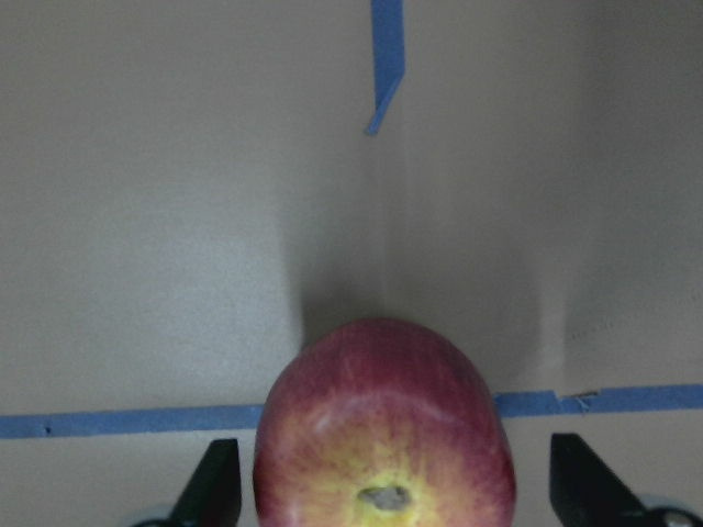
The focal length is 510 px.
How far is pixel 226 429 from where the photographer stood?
19.2 cm

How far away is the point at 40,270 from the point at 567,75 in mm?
191

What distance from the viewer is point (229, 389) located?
18.9cm

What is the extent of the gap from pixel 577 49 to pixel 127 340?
18.1 centimetres

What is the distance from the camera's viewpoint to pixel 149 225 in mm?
177

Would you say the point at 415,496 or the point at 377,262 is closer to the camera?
the point at 415,496

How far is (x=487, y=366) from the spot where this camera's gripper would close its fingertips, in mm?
47

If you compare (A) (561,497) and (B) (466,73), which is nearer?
(A) (561,497)

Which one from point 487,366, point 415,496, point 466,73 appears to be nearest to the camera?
point 415,496

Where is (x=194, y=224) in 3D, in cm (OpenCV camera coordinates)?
(-5.5, -1.3, 17.6)

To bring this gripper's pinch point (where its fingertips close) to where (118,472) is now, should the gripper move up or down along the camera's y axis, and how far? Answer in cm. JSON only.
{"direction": "down", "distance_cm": 2.4}

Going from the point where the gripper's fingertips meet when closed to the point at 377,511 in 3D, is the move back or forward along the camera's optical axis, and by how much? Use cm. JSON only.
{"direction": "back", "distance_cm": 3.6}

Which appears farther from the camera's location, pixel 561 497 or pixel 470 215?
pixel 470 215

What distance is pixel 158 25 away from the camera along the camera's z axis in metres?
0.162

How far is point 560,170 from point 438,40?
0.188 feet

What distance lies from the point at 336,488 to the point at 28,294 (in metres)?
0.136

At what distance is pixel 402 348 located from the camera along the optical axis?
0.140 metres

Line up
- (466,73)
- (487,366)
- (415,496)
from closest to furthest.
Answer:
(415,496) → (466,73) → (487,366)

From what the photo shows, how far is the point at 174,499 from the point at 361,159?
0.490ft

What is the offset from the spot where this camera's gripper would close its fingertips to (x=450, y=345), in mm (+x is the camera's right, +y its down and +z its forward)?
(21, -30, 11)

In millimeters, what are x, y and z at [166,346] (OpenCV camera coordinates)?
(-68, 30, 186)

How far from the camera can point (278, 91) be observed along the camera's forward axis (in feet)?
0.542

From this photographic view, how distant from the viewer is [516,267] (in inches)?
6.84

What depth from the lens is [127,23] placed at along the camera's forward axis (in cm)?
16.3

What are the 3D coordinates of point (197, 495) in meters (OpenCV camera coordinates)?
(-0.035, 0.053, 0.115)

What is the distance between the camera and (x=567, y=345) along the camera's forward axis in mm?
179

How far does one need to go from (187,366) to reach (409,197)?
10.1cm
